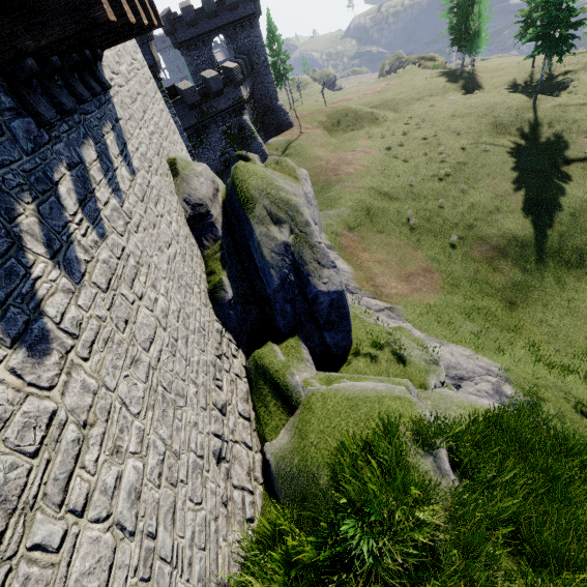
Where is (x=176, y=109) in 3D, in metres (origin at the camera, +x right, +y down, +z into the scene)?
(-11.59, -18.14, 32.48)

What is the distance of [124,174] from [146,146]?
9.38 ft

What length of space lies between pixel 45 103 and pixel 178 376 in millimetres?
5031

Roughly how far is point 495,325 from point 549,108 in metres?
30.7

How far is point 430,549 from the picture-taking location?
16.1ft

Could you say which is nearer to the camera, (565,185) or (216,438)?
(216,438)

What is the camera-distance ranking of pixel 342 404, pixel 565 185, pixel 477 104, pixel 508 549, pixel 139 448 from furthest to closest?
pixel 477 104 → pixel 565 185 → pixel 342 404 → pixel 508 549 → pixel 139 448

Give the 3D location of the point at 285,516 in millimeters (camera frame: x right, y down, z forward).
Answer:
(-170, 4297, 6326)

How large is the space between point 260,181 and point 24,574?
11178 mm

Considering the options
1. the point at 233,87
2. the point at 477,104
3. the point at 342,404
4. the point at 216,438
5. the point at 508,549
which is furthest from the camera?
the point at 477,104

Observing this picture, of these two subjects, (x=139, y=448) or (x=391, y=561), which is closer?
(x=139, y=448)

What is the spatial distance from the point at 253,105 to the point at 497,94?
30.2 m

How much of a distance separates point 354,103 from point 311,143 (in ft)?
63.5

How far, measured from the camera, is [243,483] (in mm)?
7139

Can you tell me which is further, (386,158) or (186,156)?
(386,158)

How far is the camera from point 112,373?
4384mm

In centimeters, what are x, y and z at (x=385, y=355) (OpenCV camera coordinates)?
(353, 240, 1289)

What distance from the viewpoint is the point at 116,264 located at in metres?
5.49

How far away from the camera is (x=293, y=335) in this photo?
450 inches

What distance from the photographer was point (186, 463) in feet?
18.1

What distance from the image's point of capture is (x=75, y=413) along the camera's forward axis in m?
3.51

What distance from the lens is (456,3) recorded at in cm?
5350

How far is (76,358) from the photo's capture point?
3.81m
